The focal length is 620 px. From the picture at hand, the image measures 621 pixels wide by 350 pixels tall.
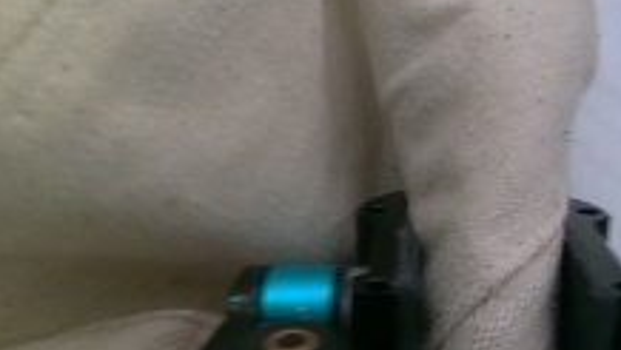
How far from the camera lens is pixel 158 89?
0.292ft

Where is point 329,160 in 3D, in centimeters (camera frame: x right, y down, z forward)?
(0.3, -0.2, 10.0)

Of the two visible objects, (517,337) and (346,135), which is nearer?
(517,337)

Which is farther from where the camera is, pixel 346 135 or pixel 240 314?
pixel 346 135

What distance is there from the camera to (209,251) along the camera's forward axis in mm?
94

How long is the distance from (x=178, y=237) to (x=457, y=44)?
4.8 cm

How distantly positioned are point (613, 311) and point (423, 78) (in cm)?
4.2

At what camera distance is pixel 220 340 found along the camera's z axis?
7.7 cm

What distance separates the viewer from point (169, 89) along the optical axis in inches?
3.53

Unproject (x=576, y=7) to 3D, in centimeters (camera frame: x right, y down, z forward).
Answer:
(4.2, -2.7, 9.5)

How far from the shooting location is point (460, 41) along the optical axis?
88mm

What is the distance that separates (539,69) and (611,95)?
0.240ft

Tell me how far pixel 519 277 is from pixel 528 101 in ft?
0.083

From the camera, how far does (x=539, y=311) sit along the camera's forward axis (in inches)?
3.03

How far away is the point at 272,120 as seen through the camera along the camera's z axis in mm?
96

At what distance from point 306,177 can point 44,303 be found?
41mm

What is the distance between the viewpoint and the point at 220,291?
9.6 cm

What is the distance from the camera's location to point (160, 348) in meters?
0.089

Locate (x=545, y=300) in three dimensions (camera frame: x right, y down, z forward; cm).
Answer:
(3.1, 1.7, 7.8)

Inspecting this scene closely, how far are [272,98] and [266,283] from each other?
1.16 inches
